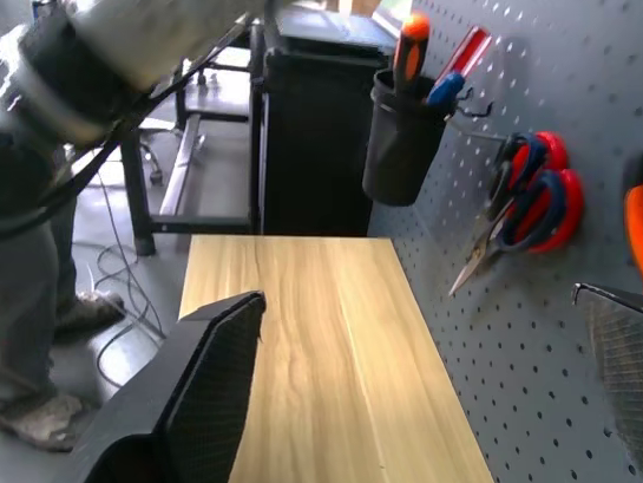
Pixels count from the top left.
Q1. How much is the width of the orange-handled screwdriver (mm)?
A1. 24 mm

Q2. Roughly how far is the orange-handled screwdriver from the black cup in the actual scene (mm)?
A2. 81 mm

